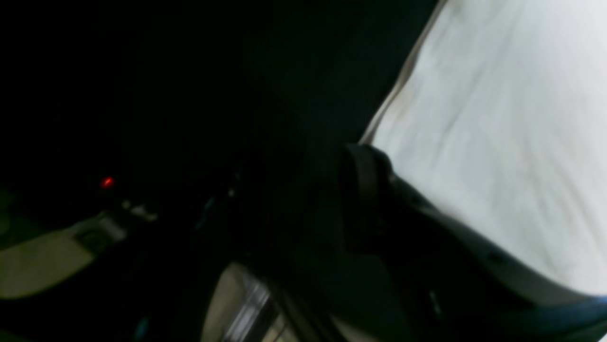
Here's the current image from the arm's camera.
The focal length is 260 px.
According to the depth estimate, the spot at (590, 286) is twenty-two centimetres from the camera.
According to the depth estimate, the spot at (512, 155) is eighteen centimetres from the camera.
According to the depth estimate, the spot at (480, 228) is seventeen centimetres from the camera.
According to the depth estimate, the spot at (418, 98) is fifteen centimetres from the camera.
